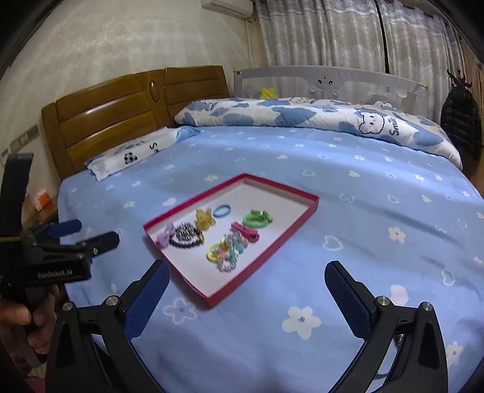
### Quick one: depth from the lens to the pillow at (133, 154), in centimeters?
81.2 centimeters

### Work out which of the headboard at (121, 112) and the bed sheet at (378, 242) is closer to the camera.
The bed sheet

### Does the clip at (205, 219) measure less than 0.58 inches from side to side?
No

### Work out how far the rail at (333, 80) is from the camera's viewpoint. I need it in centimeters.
118.2 centimeters

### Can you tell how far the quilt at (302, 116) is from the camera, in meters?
0.941 meters

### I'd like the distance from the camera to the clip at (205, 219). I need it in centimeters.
33.3 centimeters

